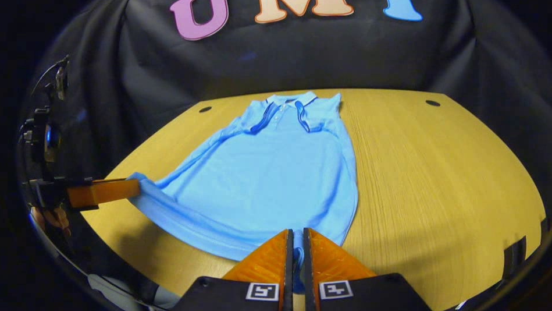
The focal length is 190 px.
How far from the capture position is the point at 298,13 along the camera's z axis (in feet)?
1.528

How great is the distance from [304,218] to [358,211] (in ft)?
0.227

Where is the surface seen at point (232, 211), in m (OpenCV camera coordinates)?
(-0.062, 0.088, 0.248)

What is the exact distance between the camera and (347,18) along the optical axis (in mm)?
442

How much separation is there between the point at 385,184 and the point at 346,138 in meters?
0.134

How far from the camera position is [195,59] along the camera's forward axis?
2.085ft

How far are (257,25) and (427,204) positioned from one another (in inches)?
29.68

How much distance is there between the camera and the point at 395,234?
164 mm

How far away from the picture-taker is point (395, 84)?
560mm

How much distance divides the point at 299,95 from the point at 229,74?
328mm

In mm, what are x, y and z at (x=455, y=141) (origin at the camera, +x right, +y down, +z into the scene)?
(380, -33, 258)

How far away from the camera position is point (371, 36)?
466 mm

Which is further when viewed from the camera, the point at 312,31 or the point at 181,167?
the point at 312,31

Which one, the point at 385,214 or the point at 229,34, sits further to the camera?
the point at 229,34

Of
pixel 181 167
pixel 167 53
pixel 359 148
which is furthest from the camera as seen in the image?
pixel 167 53

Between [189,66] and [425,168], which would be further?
[189,66]

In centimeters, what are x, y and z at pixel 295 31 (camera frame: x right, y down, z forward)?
(5.5, -49.9, 51.9)

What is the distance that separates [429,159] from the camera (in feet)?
0.801

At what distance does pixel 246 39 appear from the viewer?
1.853 feet

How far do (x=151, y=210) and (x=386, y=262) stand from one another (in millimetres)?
283

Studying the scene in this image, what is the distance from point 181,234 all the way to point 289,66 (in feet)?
2.184

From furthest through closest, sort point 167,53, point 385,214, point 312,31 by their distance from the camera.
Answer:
point 167,53 → point 312,31 → point 385,214

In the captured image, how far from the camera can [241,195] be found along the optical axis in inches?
10.67
